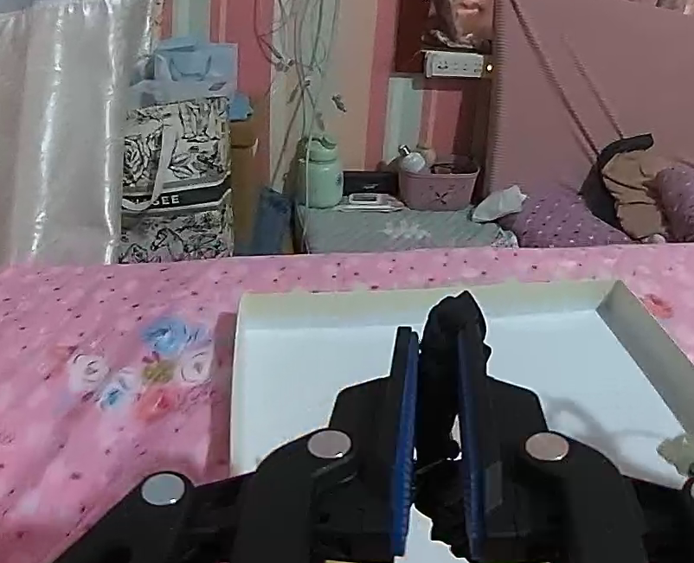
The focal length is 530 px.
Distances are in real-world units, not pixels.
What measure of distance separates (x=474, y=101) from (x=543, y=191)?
28.5cm

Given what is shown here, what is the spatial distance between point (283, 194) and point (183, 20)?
19.45 inches

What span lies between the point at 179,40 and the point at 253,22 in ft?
0.572

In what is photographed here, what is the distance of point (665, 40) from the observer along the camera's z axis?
45.40 inches

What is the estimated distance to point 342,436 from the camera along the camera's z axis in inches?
3.34

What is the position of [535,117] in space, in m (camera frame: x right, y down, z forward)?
(0.442, -0.388, 1.173)

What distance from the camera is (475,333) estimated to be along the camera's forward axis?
0.115m

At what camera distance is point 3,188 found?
52.1cm

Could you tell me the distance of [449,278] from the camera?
0.472 meters

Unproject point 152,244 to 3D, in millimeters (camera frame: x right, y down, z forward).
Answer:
(-321, -53, 842)

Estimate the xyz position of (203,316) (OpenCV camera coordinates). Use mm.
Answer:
(-113, 29, 414)

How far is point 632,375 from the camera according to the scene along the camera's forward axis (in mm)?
377

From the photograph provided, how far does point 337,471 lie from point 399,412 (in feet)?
0.059

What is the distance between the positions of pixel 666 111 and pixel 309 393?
1341 millimetres

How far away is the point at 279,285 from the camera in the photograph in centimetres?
45.6

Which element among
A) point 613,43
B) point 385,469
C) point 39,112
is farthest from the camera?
point 613,43

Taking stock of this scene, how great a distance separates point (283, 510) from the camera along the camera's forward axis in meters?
0.071

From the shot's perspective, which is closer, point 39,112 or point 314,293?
point 314,293

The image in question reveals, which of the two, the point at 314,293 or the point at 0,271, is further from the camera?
the point at 0,271

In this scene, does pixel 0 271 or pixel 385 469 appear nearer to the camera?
pixel 385 469

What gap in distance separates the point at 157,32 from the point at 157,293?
90.9 centimetres

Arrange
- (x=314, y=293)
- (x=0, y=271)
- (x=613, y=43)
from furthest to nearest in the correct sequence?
(x=613, y=43) > (x=0, y=271) > (x=314, y=293)

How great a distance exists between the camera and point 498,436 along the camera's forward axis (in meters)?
0.085
